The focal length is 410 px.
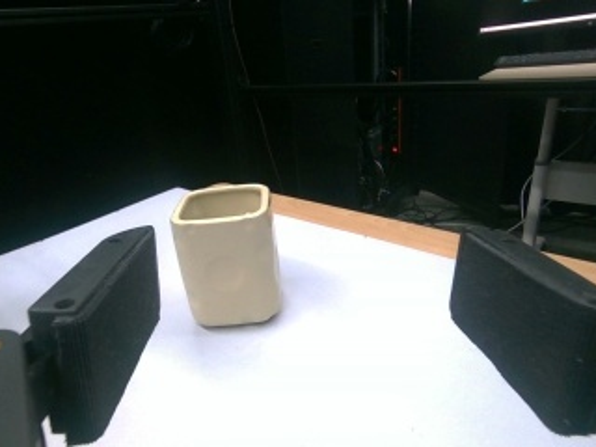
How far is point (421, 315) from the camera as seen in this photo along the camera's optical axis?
363mm

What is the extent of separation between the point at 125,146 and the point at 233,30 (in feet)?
1.902

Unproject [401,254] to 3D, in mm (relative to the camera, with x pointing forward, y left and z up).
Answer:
(466, -114, -34)

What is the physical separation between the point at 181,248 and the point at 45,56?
1.045m

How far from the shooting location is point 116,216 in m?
0.639

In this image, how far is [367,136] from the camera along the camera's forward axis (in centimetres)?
203.8

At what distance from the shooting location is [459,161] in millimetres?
1933

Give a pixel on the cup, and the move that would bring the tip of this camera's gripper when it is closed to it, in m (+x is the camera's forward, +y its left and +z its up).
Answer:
[226,254], offset (0.208, 0.056, -0.018)

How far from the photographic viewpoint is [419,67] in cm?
204.2

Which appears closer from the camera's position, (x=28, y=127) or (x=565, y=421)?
(x=565, y=421)

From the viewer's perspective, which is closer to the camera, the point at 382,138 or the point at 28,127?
the point at 28,127

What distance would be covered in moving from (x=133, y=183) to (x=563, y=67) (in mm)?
1326

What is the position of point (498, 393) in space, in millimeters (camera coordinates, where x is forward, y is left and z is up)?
(282, -132, -114)

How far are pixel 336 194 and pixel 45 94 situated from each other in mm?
1170

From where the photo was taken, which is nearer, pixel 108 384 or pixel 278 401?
pixel 108 384

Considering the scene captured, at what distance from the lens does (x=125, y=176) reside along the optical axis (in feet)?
4.190

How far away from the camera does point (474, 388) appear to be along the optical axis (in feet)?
0.940

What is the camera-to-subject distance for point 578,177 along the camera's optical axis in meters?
1.522
